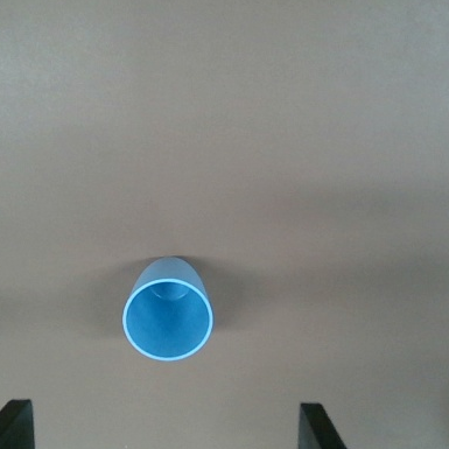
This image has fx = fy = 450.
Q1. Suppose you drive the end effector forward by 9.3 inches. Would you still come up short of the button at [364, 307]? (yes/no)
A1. no button visible

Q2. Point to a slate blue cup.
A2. [169, 313]

